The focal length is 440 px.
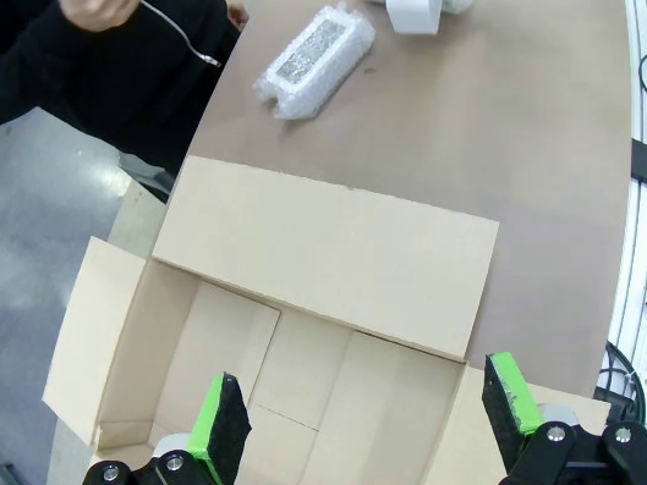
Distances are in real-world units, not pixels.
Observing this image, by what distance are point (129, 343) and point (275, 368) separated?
0.174 m

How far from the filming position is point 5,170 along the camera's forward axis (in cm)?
234.4

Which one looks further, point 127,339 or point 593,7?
point 593,7

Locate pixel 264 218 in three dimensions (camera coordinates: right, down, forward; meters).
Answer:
(-0.058, -0.024, 0.433)

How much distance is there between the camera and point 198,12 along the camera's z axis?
2.215 ft

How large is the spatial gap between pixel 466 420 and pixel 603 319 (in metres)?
0.209

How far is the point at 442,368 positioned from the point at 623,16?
56.3 cm

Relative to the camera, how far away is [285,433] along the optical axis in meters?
0.474

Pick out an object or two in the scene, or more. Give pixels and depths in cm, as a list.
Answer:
- cardboard box (312,368): 48.5 cm

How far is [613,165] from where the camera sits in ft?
1.454

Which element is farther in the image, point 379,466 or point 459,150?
point 459,150

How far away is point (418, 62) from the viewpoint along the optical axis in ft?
1.825

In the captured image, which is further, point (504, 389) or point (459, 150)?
point (459, 150)

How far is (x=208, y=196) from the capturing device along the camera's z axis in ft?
1.511

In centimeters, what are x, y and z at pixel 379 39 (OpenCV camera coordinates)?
(7.9, -29.1, 58.6)

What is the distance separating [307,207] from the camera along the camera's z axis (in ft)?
1.384

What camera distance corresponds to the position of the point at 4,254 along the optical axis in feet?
6.953

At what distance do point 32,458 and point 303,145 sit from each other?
2171 mm
